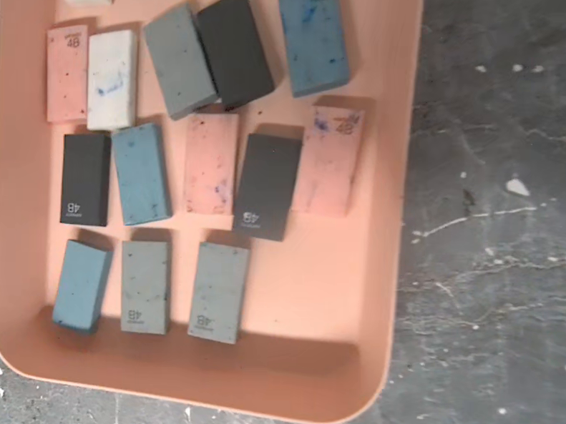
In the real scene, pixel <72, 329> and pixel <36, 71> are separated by 132 millimeters, point to point.
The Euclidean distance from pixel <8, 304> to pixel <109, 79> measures 123 millimeters.
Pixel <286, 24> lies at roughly 245 millimeters from the camera.
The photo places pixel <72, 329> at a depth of 241 millimeters.
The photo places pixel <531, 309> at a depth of 237 millimeters.
